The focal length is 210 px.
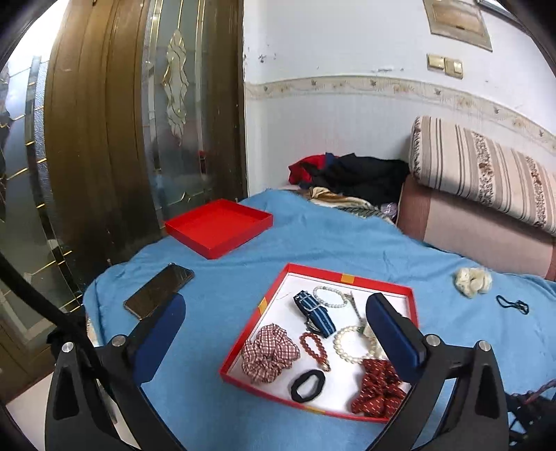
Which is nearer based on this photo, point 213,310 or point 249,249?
point 213,310

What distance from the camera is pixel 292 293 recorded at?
1.237 ft

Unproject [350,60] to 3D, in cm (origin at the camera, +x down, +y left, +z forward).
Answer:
(-77.9, -33.7, 69.2)

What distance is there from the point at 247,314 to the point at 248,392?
5.45 inches

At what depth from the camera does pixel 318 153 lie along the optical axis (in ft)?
3.212

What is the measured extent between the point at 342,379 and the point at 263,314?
16.4 centimetres

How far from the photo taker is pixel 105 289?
34.5 centimetres

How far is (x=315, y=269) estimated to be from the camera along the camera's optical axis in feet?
1.347

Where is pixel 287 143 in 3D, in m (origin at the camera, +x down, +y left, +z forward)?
(-0.466, -0.061, 1.056)

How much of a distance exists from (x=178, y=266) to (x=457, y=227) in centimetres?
78.6

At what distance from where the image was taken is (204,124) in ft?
2.899

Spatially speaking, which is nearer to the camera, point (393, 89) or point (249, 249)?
point (249, 249)

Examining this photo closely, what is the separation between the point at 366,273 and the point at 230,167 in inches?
36.56

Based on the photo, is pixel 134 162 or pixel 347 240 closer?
pixel 347 240

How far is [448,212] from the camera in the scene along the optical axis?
0.504 metres

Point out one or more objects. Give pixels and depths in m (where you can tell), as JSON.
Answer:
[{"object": "red bead bracelet", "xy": [314, 349]}, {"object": "red tray", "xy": [342, 278], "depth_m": 0.393}, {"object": "blue striped strap", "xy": [314, 313], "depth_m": 0.284}, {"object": "checked red-and-white scrunchie", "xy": [269, 353], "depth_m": 0.240}, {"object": "white pearl bracelet", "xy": [351, 345]}, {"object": "phone", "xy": [160, 290], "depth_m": 0.359}]

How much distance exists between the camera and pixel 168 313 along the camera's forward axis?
0.279ft

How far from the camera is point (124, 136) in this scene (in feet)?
1.924
